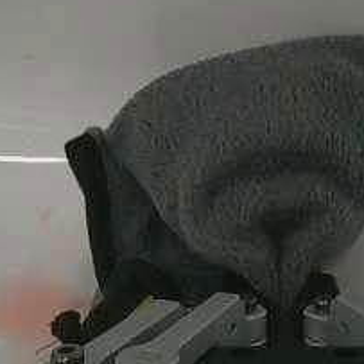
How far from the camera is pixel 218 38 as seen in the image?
22.1 cm

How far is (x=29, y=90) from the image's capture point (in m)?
0.25

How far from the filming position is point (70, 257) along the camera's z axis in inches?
9.92

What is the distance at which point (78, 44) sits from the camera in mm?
233

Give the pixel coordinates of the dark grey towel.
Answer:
(270, 148)

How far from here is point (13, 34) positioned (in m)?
0.24

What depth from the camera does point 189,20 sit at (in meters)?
0.22

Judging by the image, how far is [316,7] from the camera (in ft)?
0.67
